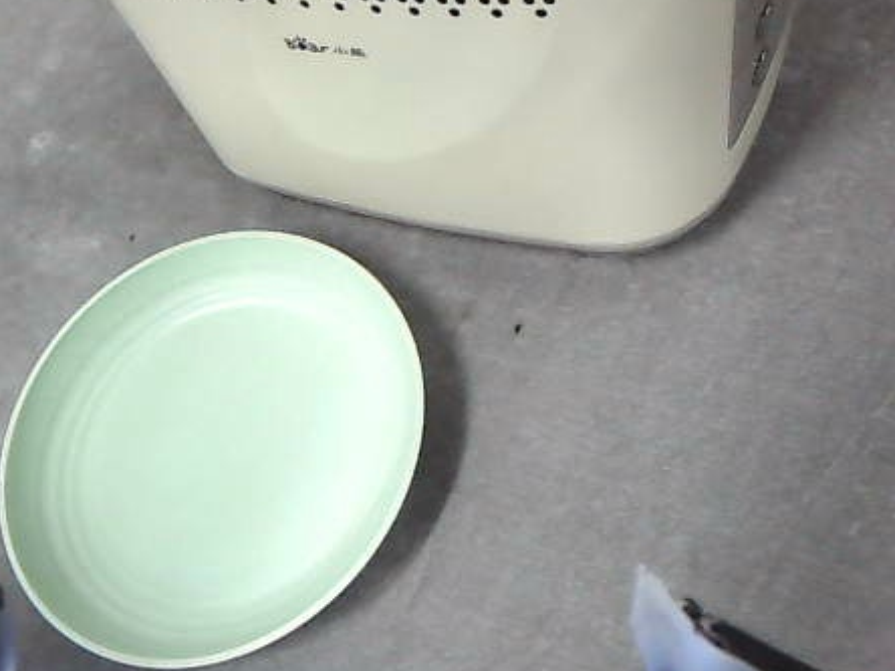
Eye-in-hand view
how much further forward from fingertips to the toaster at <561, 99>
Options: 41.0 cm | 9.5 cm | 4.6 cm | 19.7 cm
19.7 cm
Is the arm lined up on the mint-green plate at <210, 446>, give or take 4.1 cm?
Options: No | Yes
No
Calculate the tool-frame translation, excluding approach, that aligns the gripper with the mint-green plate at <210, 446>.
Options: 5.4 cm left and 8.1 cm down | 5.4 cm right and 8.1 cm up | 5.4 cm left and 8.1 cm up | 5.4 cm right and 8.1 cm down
5.4 cm left and 8.1 cm down
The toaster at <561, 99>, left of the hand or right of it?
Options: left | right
right
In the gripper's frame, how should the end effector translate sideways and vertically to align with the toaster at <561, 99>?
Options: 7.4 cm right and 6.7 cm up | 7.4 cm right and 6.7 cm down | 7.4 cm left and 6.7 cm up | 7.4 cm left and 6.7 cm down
7.4 cm right and 6.7 cm up
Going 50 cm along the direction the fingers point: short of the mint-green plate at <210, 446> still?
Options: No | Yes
No
